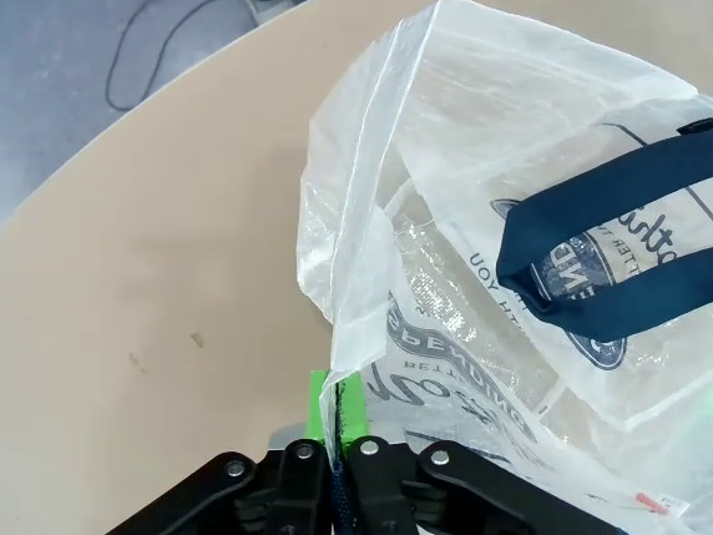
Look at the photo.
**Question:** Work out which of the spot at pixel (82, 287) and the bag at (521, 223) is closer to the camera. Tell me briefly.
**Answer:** The bag at (521, 223) is nearer.

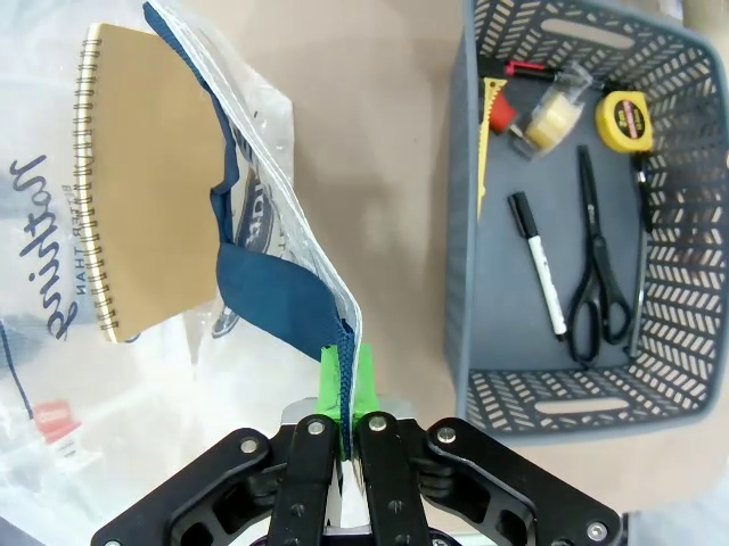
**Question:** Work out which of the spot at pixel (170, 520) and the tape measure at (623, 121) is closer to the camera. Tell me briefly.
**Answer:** The spot at pixel (170, 520) is nearer.

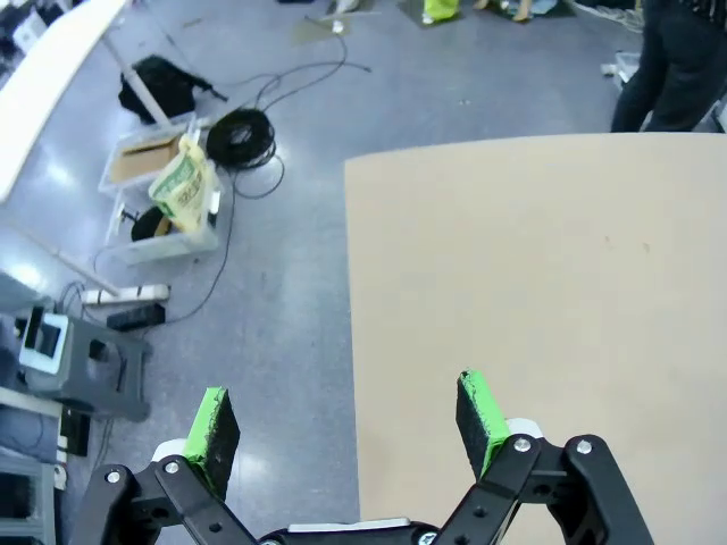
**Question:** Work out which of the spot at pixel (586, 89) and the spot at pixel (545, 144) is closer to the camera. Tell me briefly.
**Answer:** The spot at pixel (545, 144) is nearer.

